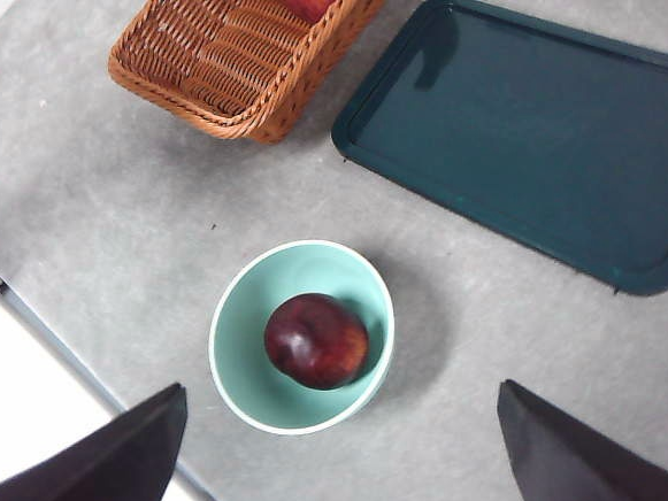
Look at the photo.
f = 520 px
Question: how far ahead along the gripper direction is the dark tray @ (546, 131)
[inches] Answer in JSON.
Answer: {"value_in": 10.6}

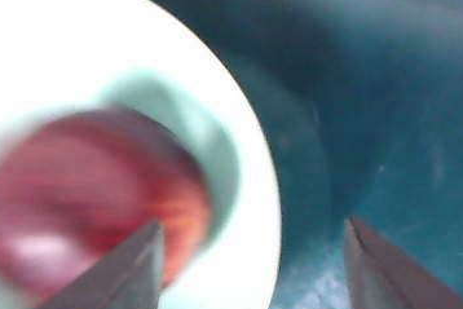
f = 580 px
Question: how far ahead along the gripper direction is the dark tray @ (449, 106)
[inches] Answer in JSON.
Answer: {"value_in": 2.4}

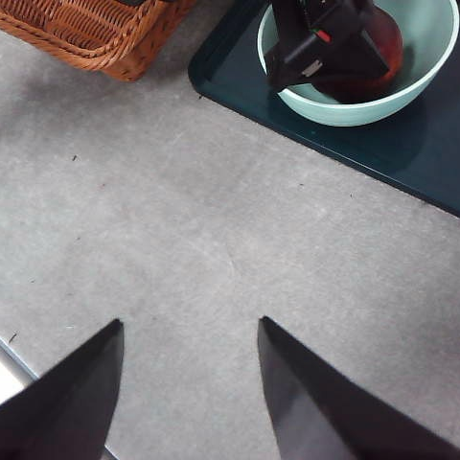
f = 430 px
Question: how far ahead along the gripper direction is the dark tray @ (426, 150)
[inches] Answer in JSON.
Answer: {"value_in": 7.4}

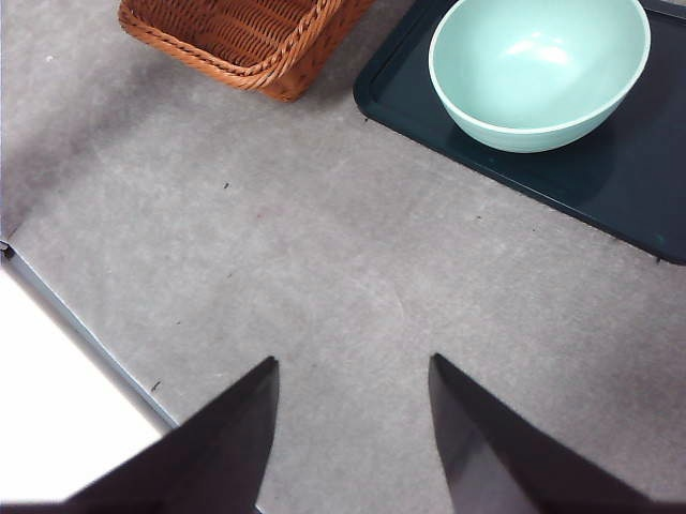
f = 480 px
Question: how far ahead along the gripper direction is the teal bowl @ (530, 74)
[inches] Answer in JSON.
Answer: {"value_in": 10.1}

